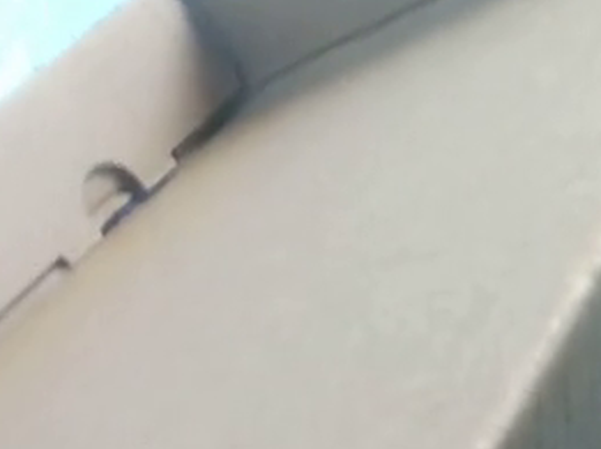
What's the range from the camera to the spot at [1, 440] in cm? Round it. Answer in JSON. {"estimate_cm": 24}
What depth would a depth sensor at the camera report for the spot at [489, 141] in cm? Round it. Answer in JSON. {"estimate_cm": 22}
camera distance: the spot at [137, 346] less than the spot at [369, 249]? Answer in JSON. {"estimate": false}
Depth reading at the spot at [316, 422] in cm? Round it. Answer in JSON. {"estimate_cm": 17}
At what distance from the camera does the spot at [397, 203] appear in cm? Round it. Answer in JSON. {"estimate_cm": 22}
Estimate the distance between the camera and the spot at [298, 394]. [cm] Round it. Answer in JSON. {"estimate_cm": 18}
